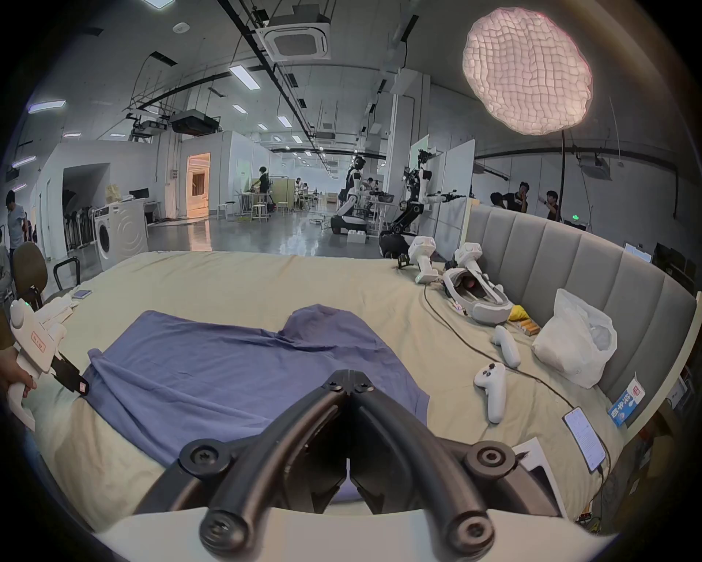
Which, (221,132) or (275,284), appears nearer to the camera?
(275,284)

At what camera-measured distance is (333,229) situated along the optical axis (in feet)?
12.872

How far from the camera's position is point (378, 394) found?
3.12 inches

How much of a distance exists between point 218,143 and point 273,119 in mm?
1951

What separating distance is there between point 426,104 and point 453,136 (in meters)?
1.561

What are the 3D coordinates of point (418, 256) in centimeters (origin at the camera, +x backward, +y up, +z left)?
(-83.0, 10.5, -27.9)

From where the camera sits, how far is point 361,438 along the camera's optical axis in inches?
2.86

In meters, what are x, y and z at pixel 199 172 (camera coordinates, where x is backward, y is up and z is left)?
(-5.142, 3.689, 5.127)

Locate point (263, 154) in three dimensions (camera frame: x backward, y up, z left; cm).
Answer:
(-584.1, 431.6, 300.1)

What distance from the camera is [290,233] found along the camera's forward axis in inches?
152.41

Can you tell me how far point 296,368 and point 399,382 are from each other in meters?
0.185

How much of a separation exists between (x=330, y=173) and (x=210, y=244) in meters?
4.615

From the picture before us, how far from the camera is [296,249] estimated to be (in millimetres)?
2961

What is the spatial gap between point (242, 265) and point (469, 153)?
2.781 metres

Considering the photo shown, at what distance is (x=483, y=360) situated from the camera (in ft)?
1.279

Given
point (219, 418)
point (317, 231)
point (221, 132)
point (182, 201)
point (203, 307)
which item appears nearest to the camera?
point (219, 418)

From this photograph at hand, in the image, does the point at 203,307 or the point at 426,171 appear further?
the point at 426,171

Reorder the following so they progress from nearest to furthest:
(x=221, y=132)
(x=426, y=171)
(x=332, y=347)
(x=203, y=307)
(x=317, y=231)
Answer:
1. (x=332, y=347)
2. (x=203, y=307)
3. (x=426, y=171)
4. (x=317, y=231)
5. (x=221, y=132)

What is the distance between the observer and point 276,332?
431mm

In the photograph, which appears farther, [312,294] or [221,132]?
[221,132]

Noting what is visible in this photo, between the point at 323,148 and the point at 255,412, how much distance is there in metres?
7.548

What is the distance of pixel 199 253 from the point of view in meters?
0.877

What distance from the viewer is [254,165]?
5746 mm
